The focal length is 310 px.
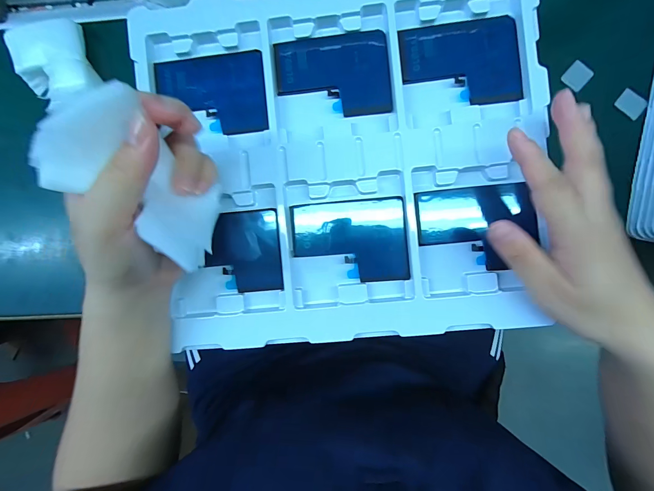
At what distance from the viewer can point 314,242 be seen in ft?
0.806

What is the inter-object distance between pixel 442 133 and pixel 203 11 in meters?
0.213

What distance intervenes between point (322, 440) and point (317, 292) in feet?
0.339

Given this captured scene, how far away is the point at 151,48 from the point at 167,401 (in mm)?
290

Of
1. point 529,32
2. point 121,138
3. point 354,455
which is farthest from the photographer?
point 529,32

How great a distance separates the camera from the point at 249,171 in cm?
24.2

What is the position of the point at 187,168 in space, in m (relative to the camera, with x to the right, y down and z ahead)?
(-0.088, -0.048, 0.191)

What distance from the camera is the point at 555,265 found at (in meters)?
0.198

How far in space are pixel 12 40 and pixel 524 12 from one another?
448 millimetres

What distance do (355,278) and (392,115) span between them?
0.434 ft

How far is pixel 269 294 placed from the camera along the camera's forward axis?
250 mm

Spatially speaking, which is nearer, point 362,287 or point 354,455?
point 354,455

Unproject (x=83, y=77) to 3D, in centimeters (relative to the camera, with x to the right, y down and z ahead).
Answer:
(-23.0, -15.9, 28.9)

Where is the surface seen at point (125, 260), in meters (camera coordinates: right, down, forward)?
(-0.112, 0.008, 0.170)

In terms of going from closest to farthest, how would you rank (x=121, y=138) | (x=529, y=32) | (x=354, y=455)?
1. (x=121, y=138)
2. (x=354, y=455)
3. (x=529, y=32)

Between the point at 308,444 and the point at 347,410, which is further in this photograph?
the point at 347,410

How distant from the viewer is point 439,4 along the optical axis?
23.8 cm

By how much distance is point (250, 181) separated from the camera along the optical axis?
242mm

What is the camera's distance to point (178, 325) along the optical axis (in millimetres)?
250

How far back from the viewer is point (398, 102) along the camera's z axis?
237mm

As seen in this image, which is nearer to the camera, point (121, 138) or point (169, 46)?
point (121, 138)

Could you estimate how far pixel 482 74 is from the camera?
0.790 ft

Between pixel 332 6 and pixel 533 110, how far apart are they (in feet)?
0.573
